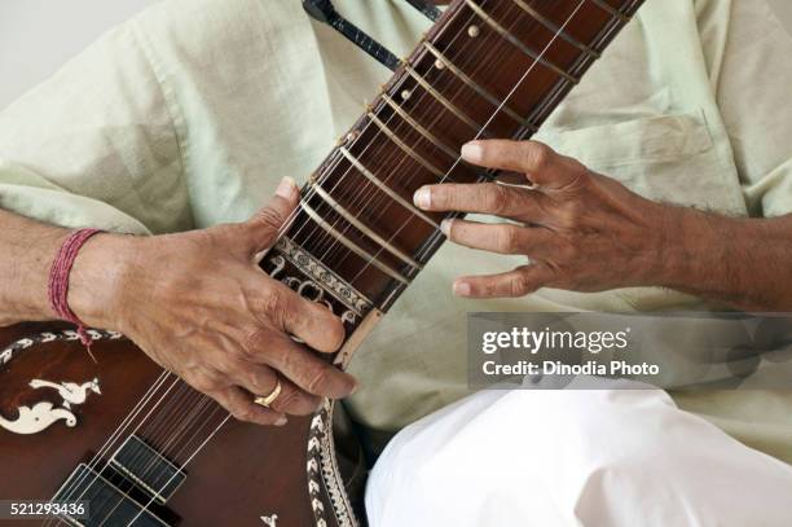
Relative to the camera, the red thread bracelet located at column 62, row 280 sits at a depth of 36.0 inches.
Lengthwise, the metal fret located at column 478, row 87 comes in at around 3.2 inches.
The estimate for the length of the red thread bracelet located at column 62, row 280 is 2.6 inches.
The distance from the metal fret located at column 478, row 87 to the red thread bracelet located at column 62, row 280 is 10.9 inches.
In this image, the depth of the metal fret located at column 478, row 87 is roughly 34.4 inches.
